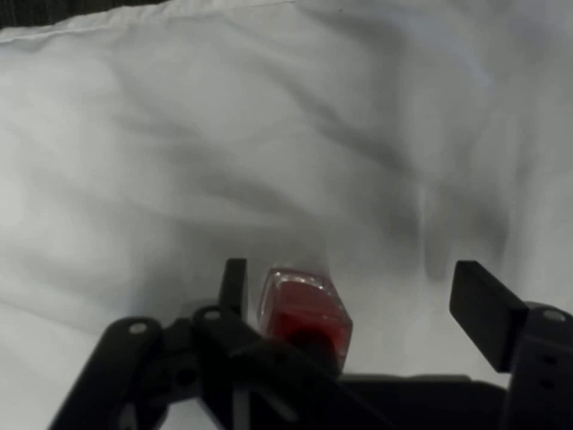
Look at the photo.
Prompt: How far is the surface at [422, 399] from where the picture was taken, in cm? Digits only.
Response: 9.1

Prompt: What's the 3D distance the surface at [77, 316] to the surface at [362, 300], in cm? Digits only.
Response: 11.6

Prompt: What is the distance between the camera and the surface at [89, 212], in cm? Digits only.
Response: 16.5

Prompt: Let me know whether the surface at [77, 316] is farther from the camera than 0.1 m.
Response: Yes

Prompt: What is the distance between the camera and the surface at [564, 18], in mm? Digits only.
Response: 166

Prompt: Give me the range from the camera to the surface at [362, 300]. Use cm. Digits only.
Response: 18.2

